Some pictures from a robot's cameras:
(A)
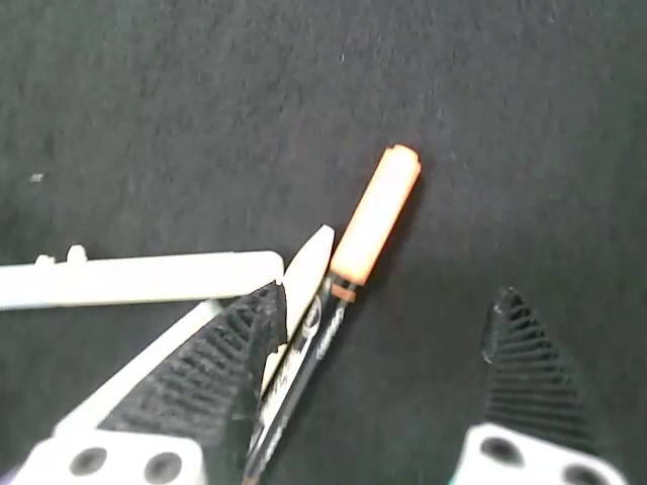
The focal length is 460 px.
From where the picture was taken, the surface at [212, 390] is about 9.3cm away.
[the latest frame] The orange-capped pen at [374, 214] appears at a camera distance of 14.6cm.
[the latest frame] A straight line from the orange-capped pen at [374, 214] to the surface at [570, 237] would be 6.4cm long.
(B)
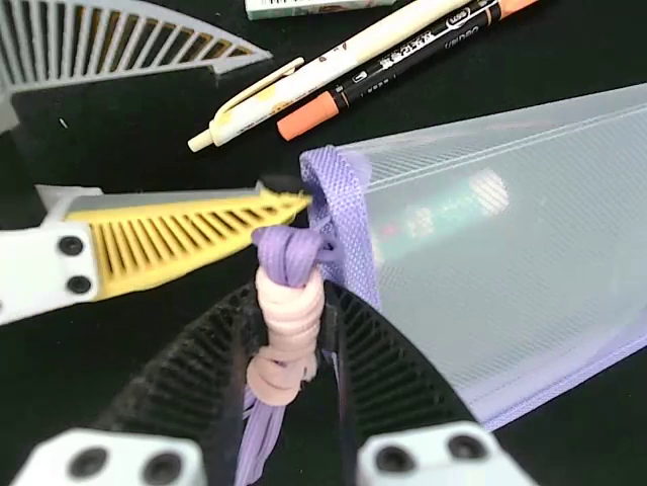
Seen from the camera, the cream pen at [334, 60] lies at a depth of 19.2cm.
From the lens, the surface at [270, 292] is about 11.8cm away.
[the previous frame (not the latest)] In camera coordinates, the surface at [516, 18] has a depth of 14.9cm.
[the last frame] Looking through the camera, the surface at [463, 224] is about 22.0cm away.
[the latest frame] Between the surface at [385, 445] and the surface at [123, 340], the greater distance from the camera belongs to the surface at [123, 340].
